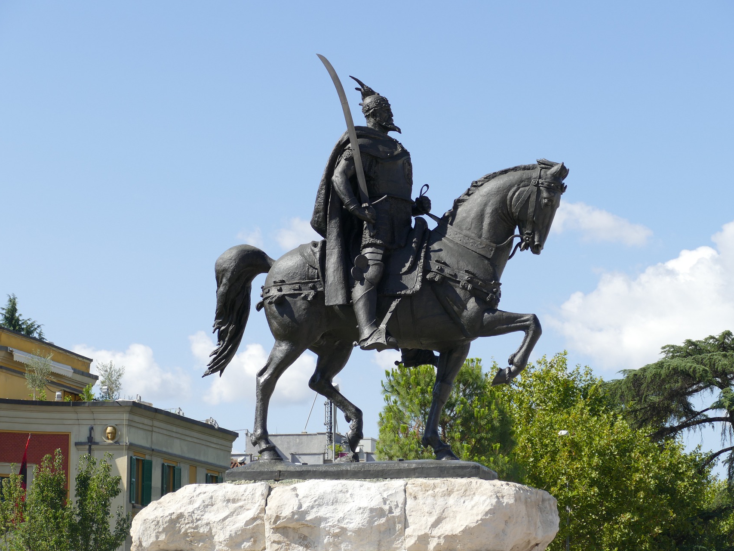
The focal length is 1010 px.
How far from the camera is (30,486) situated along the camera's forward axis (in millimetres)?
31237

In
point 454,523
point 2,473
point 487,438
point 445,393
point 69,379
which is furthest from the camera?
point 69,379

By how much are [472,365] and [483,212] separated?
1947cm

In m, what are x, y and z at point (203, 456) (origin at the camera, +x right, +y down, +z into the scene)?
(-6.26, 6.89, 38.63)

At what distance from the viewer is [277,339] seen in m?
9.35

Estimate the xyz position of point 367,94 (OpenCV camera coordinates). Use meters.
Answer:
(0.00, -1.74, 9.73)

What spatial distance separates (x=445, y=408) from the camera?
89.1 feet

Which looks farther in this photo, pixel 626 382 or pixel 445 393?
pixel 626 382

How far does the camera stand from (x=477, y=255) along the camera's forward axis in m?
8.87

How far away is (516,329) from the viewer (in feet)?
27.9

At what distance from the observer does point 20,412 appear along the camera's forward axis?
34.4m

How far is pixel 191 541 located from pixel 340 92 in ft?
13.7

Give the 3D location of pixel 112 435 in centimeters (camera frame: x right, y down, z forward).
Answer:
(-858, 539, 3412)

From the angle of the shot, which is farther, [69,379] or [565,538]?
[69,379]

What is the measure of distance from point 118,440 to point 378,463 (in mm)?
27561

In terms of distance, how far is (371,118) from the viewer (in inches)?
380

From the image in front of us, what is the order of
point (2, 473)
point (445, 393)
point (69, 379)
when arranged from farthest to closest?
point (69, 379) > point (2, 473) > point (445, 393)

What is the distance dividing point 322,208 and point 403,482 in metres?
2.86

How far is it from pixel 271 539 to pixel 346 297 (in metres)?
2.20

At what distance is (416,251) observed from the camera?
9.04 meters

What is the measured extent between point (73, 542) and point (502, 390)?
48.2 ft

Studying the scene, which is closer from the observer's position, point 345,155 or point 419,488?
point 419,488

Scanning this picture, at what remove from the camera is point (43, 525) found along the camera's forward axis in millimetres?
27978
